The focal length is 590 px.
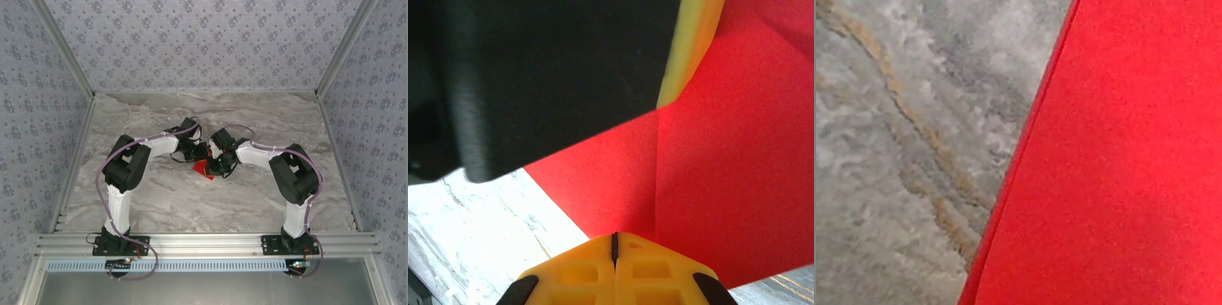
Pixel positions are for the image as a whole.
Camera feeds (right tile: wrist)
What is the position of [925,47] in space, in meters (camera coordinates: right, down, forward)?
(-0.010, -0.012, 0.067)

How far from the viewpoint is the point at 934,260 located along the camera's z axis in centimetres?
7.5

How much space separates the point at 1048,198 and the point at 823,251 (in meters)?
0.028

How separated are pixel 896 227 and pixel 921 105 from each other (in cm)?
1.5

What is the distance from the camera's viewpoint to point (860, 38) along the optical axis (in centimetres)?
6.4

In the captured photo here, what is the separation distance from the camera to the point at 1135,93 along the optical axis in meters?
0.081

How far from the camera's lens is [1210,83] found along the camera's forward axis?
0.086 metres

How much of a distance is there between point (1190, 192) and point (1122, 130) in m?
0.018

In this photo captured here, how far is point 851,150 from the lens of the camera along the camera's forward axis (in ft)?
0.219

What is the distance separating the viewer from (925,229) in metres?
0.073

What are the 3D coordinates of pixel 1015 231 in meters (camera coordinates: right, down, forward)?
(0.000, 0.010, 0.078)

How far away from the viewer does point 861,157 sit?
6.7cm

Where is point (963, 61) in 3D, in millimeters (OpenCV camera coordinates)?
(-6, -10, 70)

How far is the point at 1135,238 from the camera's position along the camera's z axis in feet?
0.286

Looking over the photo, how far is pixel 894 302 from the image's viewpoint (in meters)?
0.073

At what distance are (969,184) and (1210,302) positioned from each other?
52mm
